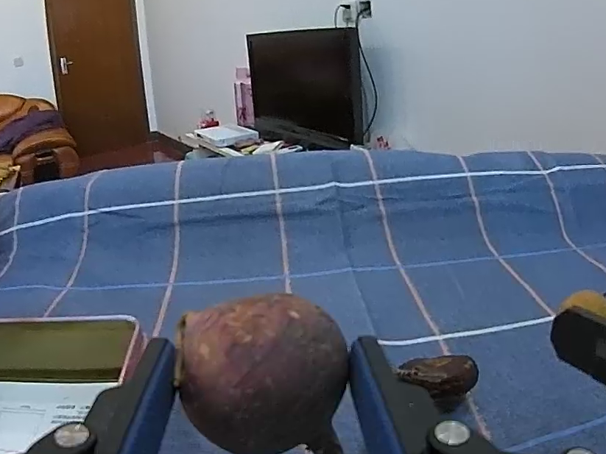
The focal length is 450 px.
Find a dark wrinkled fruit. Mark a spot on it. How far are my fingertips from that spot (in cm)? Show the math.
Where the fingertips would meet: at (262, 351), depth ≈ 13.1 cm
Dark wrinkled fruit: at (265, 363), depth ≈ 10.4 cm
Forward = object depth - fingertip depth = 10.4 - 13.1 = -2.7 cm
Right of the fingertips ≈ 0.1 cm
Down from the fingertips ≈ -0.4 cm
Total distance = √(forward² + right² + down²) = √((-2.7)² + 0.1² + (-0.4)²) = 2.7 cm
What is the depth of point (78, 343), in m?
0.228
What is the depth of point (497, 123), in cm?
120.4
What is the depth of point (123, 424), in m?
0.081
